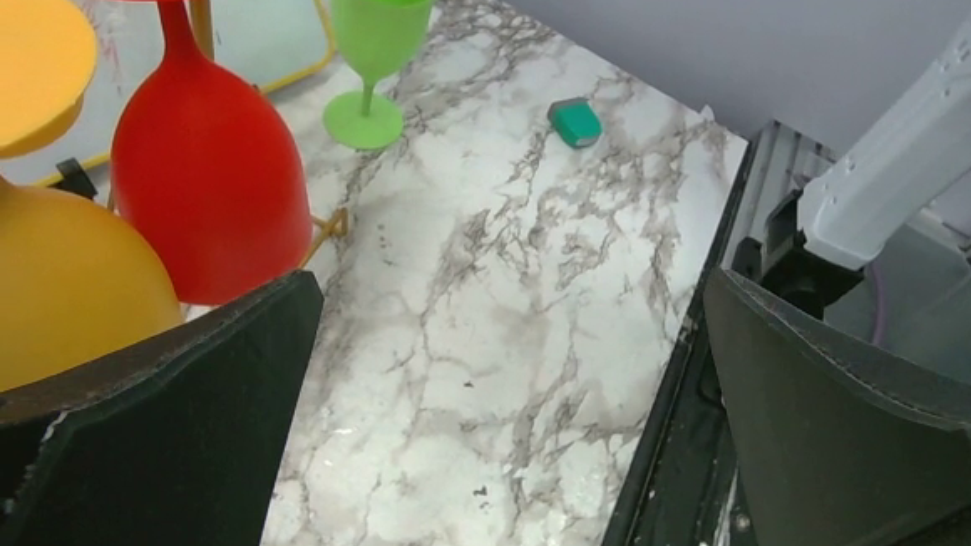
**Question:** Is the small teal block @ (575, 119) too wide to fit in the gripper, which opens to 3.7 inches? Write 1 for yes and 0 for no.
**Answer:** 0

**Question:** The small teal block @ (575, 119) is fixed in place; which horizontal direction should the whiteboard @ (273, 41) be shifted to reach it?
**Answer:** Right

